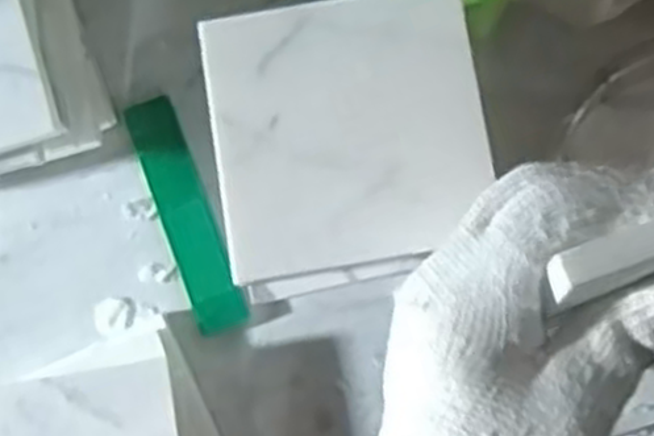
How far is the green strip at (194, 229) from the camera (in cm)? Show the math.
Edges: (143, 101), (228, 329)
Real size ≈ 11.6 cm
Apparent size = √((228 - 143)² + (329 - 101)²) = 243 px
Focal length ≈ 1010 px
Distance from the camera = focal length · real size / apparent size = 1010 · 11.6 / 243 = 48.2 cm
